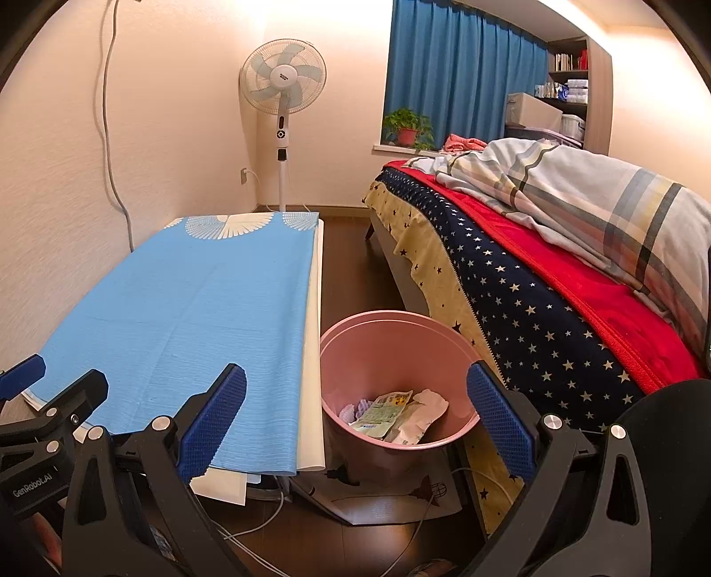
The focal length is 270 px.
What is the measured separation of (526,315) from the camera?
271mm

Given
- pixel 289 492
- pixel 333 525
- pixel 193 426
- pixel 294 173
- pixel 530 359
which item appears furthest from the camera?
pixel 294 173

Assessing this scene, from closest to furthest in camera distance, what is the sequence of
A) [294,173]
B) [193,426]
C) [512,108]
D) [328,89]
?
[193,426] → [328,89] → [294,173] → [512,108]

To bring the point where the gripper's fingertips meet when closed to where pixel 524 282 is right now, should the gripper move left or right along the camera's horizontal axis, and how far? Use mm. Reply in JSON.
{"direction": "right", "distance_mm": 205}

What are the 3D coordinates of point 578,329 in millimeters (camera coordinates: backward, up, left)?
(-202, -38, -222)

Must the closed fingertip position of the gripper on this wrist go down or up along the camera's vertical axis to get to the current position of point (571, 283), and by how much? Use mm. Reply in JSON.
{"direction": "up", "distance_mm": 46}

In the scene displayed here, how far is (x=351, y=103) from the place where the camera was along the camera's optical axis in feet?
4.491

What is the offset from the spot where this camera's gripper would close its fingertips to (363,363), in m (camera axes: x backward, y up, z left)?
(-0.352, -0.092, -0.014)

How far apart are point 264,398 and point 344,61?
176.7 centimetres

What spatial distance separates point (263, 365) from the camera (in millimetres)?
293

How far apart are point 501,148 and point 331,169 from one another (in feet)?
4.102

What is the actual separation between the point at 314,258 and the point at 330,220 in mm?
1269

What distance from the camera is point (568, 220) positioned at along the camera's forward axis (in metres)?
0.315

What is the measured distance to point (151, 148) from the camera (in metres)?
0.493

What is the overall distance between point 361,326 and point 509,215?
0.339m

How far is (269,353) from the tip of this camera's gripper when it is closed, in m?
0.211

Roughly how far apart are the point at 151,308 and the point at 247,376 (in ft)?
0.762

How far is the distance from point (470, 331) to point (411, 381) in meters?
0.165

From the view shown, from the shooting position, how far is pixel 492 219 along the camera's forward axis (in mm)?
429

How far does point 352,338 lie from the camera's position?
441 millimetres

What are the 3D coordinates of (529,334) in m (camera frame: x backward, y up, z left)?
(-0.267, -0.050, -0.202)

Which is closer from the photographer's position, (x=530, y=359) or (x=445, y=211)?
(x=530, y=359)

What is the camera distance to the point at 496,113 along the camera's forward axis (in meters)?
1.876

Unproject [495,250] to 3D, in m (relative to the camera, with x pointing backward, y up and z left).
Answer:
(-0.356, 0.059, -0.202)

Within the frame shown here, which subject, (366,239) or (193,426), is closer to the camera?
(193,426)

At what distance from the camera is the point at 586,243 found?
284mm

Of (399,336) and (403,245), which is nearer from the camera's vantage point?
(399,336)
